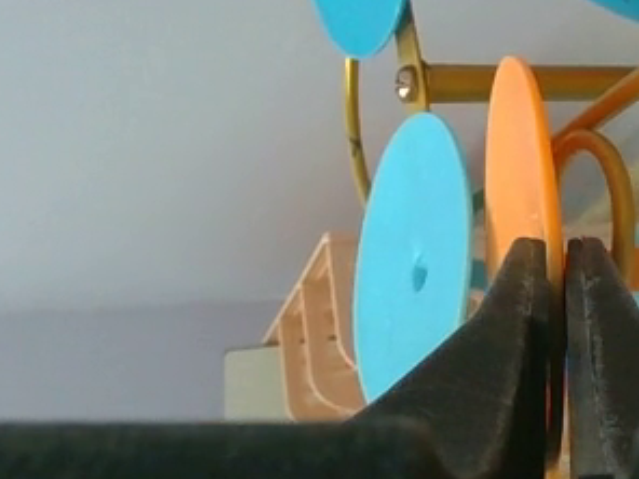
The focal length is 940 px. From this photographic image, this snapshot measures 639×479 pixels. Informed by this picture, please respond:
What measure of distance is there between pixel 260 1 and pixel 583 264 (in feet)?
1.356

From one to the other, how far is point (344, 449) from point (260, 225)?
76.8 centimetres

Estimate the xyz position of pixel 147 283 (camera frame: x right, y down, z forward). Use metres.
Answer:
(-0.143, 0.037, 0.899)

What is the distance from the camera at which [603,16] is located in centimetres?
55.5

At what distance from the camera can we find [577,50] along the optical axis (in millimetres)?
589

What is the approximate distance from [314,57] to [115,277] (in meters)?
0.375

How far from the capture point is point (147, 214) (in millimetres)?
760

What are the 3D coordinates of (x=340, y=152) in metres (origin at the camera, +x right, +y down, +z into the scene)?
(0.017, -0.063, 0.690)

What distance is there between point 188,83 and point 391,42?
1.172 ft

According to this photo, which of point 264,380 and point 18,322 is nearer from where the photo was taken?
point 264,380

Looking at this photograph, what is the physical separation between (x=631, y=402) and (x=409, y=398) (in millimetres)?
20

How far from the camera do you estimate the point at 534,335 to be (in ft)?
0.335

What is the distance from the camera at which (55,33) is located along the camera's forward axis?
1.726ft

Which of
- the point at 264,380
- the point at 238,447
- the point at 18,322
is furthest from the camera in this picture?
the point at 18,322

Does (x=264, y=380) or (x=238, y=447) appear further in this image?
(x=264, y=380)

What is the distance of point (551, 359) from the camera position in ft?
0.307

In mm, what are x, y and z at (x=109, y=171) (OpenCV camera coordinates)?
(-135, -47, 684)

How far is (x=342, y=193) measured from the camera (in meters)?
0.758

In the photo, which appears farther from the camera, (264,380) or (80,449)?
(264,380)

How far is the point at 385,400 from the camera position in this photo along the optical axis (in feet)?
0.281

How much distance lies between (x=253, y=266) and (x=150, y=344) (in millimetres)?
137

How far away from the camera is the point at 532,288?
117 millimetres

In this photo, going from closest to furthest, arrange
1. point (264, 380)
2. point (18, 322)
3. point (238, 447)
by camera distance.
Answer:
1. point (238, 447)
2. point (264, 380)
3. point (18, 322)
